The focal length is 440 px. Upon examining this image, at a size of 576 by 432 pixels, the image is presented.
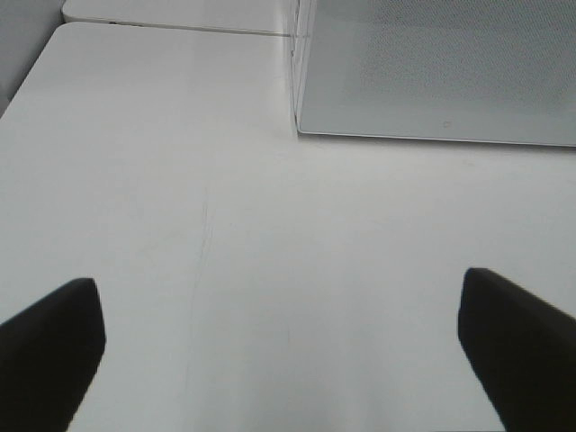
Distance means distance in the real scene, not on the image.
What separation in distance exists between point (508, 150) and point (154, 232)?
1.398ft

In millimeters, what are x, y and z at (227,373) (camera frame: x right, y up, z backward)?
(-46, -138, -348)

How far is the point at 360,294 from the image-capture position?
404 mm

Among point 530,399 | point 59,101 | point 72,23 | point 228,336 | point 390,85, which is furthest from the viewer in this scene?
point 72,23

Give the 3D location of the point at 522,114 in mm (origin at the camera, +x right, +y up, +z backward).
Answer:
(267, 92, -506)

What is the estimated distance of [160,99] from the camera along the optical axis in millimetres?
570

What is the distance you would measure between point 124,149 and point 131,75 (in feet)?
0.480

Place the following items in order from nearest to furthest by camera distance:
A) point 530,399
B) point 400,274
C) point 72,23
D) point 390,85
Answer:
1. point 530,399
2. point 400,274
3. point 390,85
4. point 72,23

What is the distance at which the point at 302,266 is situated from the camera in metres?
0.419

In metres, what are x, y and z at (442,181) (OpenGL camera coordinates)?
(0.177, 0.017, -0.506)

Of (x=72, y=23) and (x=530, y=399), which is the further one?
(x=72, y=23)

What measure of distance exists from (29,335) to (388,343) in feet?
1.089

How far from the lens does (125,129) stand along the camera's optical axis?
0.528 metres

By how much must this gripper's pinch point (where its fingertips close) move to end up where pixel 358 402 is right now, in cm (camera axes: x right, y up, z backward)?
(5.5, -12.6, -22.0)

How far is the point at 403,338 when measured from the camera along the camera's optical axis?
0.379 metres

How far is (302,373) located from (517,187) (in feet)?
1.083

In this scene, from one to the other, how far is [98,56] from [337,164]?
14.65 inches

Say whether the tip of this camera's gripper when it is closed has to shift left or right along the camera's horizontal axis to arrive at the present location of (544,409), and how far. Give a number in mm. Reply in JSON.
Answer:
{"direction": "right", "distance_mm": 51}

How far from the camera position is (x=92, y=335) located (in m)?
0.114

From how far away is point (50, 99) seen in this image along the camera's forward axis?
0.553m

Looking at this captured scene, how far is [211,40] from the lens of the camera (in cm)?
67.3

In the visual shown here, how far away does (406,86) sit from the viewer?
475 millimetres

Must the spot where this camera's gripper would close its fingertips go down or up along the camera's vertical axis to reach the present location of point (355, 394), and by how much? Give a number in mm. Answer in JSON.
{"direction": "down", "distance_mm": 121}

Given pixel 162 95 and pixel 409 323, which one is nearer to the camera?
pixel 409 323

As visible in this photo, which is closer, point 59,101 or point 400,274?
point 400,274

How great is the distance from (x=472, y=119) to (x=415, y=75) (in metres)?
0.100

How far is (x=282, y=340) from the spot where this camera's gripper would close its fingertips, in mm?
264
